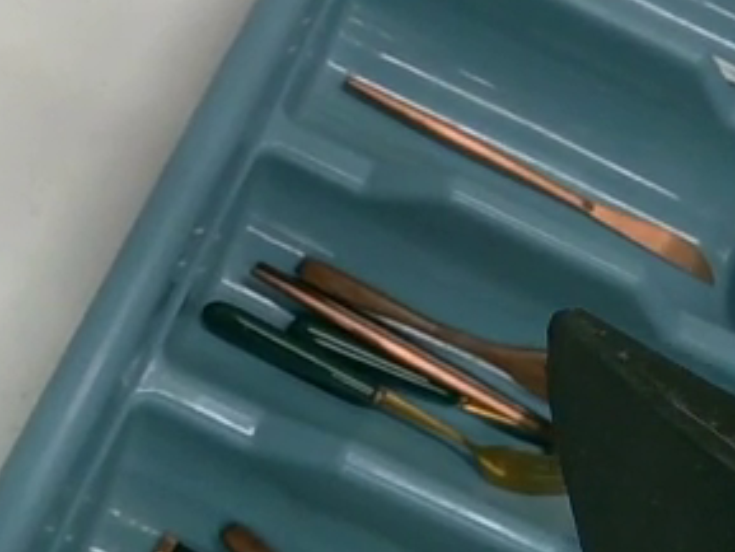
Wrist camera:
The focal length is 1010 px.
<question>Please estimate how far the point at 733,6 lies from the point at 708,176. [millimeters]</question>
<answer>Roughly 113 millimeters.</answer>
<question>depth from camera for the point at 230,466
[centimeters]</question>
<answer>Roughly 40.3 centimeters.</answer>
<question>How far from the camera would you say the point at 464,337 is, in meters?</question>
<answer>Roughly 0.456 meters.</answer>
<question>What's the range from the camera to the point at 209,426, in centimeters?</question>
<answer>Roughly 38.9 centimeters.</answer>
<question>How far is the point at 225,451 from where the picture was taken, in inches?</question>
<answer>Roughly 15.6 inches.</answer>
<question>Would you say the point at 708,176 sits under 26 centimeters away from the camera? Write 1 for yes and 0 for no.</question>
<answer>0</answer>
